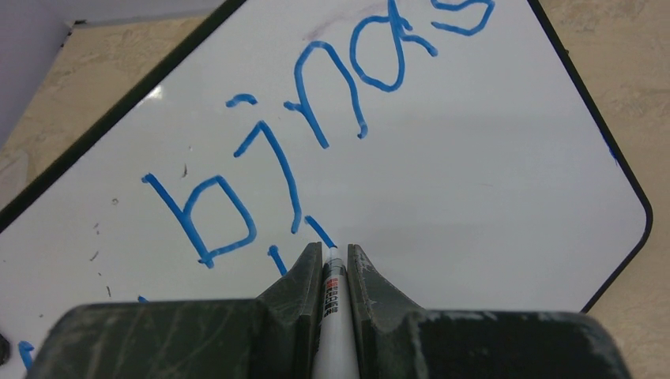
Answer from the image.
Along the viewing direction, how far away is the surface at [422, 24] in cm? No need to be exact. Leave out the unit.
Answer:
18
Estimate the real-world distance between the surface at [265, 265] and the surface at [422, 24]. Use cm. No need to be exact. Leave out the unit.
Answer:
15
What distance separates the surface at [589, 287] from the surface at [388, 178] in cm? No need to be exact. Leave out the unit.
Answer:
16
